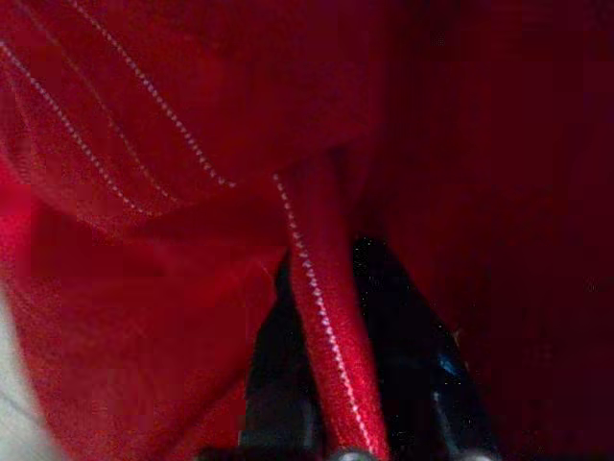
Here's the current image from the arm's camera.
Input: Is the point at (403,353) less than 10 cm from the camera? True or false?
Output: true
Input: Could you estimate how far the point at (57,112) is from the camera? A rough figure will do.
Output: The point at (57,112) has a depth from the camera of 7 cm.
Input: Distance of the point at (353,420) from the lens? A rough figure will do.
Output: The point at (353,420) appears at a camera distance of 5 cm.
Input: Checking: how far is the point at (22,70) from my camera right now? A rough figure will do.
Output: In this image, the depth of the point at (22,70) is roughly 7 cm.
Input: the depth at the point at (120,157)? A rough figure will do.
Output: The point at (120,157) is at a depth of 7 cm.
